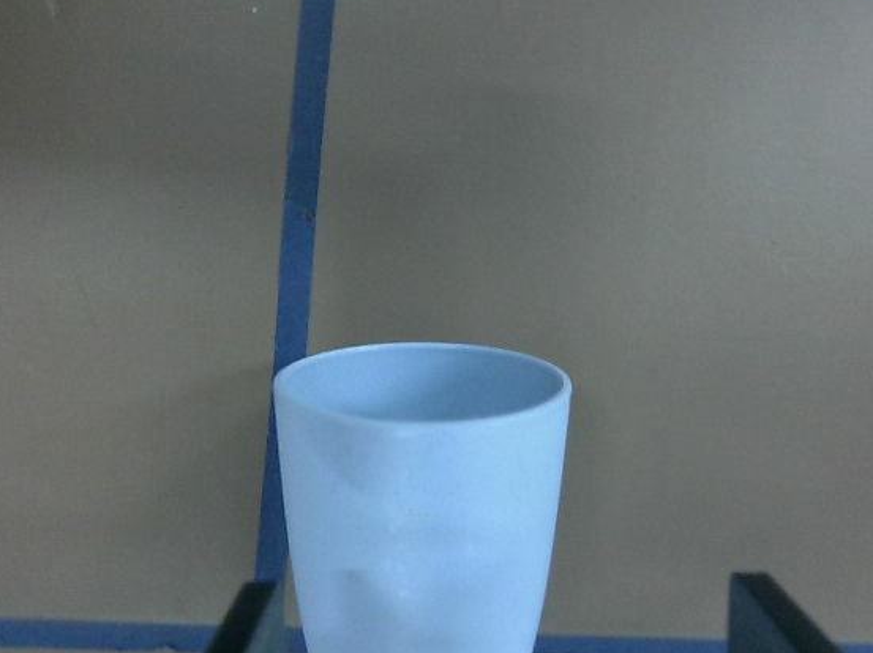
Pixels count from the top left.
<question>Tell me the gap between the fingertips and the cup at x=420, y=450. Measure in m. A rough figure will do.</question>
<answer>0.04</answer>
